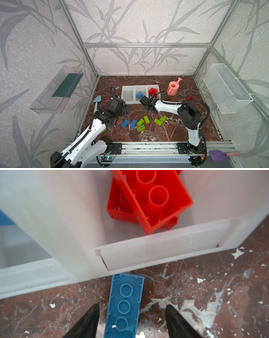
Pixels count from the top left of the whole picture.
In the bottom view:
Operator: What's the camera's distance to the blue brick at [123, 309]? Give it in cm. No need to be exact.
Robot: 10
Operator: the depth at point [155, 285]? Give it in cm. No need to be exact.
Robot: 11
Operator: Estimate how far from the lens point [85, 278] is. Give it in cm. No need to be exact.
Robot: 8
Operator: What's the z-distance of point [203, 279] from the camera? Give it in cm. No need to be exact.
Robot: 11
